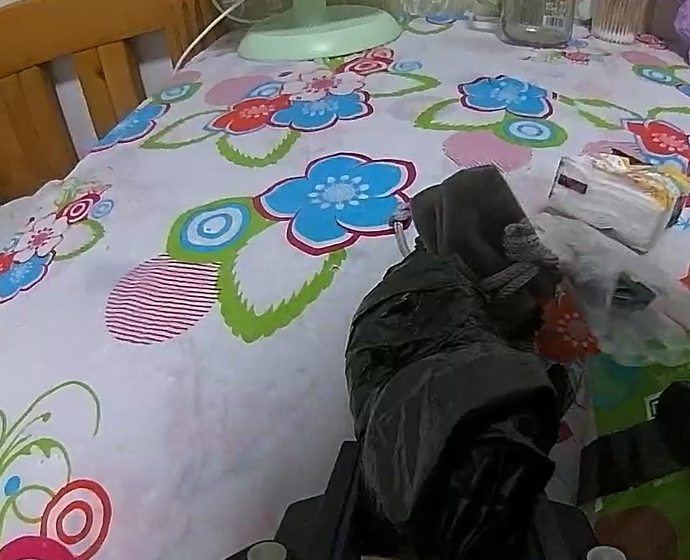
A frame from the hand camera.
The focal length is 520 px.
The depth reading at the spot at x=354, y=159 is 30 centimeters.
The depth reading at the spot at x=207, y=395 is 18 centimeters.
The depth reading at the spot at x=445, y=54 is 44 centimeters.
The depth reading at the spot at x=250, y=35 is 50 centimeters.
